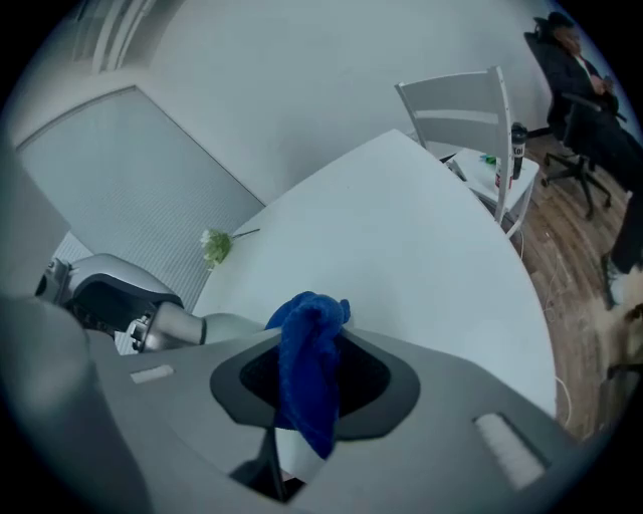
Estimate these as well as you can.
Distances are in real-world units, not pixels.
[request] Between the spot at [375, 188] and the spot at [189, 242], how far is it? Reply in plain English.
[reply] The direct distance between the spot at [189, 242] and the spot at [375, 188] works out to 986 mm.
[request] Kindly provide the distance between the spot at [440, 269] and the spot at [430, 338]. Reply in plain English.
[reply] A straight line from the spot at [440, 269] to the spot at [430, 338] would be 54 mm long.
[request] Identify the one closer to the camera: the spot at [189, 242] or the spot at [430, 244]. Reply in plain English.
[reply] Looking at the spot at [189, 242] and the spot at [430, 244], what sits nearer the lens is the spot at [430, 244].
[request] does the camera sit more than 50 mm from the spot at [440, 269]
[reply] yes
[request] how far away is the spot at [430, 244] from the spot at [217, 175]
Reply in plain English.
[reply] The direct distance between the spot at [217, 175] and the spot at [430, 244] works out to 1343 mm.
